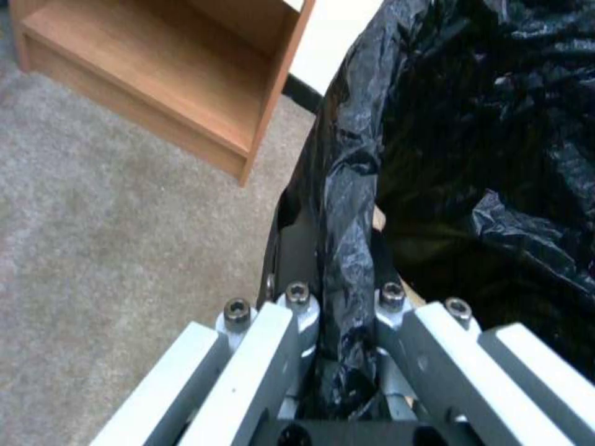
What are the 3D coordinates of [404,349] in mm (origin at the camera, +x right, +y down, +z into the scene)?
(31, 27, 86)

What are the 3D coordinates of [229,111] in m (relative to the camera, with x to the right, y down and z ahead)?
(-0.128, -0.158, 0.578)

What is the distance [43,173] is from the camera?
0.426 m

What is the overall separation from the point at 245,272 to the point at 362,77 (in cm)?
42.6

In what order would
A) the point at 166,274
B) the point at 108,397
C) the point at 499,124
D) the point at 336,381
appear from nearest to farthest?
the point at 336,381
the point at 499,124
the point at 108,397
the point at 166,274

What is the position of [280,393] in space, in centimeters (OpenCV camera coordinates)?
(-0.4, 3.4, 8.1)

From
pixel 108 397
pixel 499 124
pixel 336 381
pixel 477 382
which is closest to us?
pixel 477 382

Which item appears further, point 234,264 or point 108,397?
point 234,264

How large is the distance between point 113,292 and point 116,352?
0.062m

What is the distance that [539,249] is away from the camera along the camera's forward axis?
19.7 cm

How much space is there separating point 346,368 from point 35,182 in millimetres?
505

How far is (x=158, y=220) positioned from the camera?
48.0cm

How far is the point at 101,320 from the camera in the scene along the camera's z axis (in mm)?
378

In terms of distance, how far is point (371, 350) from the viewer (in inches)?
3.48

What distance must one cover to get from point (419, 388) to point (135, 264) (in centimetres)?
43.6

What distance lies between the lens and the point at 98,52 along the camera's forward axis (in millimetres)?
493

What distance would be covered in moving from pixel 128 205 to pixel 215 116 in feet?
0.620

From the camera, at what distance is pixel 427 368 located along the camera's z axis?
0.077m

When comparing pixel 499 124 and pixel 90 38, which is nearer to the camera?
pixel 499 124

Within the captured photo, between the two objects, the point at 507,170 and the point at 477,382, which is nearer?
the point at 477,382

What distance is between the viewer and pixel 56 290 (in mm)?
370

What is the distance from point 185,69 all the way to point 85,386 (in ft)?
1.410

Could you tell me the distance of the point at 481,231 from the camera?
0.683 ft
